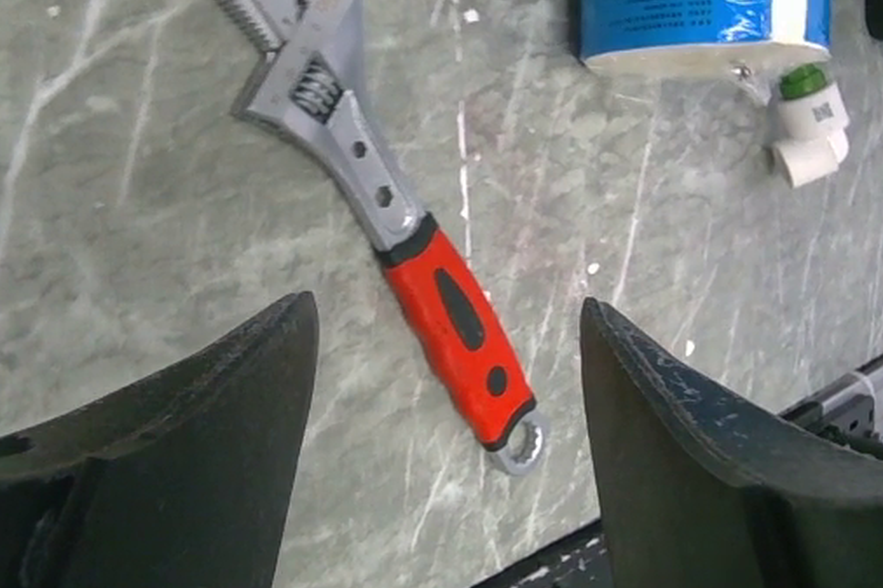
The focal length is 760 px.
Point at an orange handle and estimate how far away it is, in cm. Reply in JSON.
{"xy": [440, 297], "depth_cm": 30.3}
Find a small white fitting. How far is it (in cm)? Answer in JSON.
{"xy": [810, 154], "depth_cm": 48.1}
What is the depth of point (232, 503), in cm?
9.9
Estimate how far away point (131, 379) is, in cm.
23.8
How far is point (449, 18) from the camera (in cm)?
31.9
